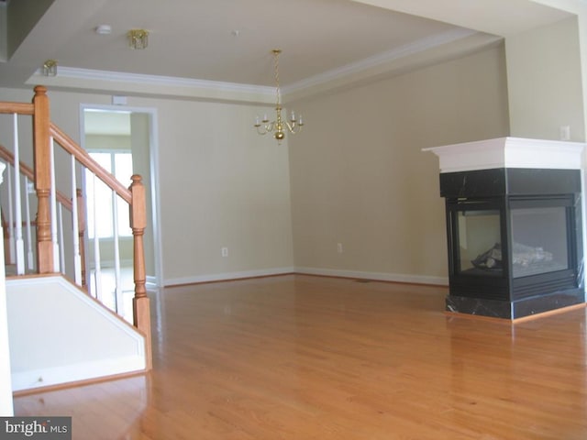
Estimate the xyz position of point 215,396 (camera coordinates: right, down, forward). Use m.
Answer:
(-0.38, 0.86, 2.96)

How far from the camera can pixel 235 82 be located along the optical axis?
7.71 metres

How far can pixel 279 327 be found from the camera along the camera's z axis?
4.64 metres

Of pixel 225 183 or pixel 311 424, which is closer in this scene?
pixel 311 424

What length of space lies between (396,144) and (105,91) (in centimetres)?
340

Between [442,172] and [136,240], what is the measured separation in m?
2.54

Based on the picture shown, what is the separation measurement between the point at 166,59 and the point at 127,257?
5986 millimetres

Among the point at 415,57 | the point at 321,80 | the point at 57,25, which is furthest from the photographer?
the point at 321,80

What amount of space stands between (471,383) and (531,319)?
180 cm

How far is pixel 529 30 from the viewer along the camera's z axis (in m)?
5.18

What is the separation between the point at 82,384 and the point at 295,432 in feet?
4.71

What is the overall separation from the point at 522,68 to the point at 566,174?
1046 mm

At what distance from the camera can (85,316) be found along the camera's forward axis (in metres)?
3.34

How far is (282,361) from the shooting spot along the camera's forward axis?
3592 mm

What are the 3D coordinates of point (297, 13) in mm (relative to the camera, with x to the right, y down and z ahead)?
(35, -1742, 5148)

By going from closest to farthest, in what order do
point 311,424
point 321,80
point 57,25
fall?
point 311,424 → point 57,25 → point 321,80

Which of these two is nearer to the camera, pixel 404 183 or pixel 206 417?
pixel 206 417

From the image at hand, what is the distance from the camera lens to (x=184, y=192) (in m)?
7.89

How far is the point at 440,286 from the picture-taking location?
648cm

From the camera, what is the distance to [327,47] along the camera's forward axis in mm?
6250

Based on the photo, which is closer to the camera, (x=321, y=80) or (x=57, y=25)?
(x=57, y=25)

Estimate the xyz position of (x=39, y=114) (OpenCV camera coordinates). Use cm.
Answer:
(-135, -56, 326)

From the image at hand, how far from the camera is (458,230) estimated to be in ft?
15.8
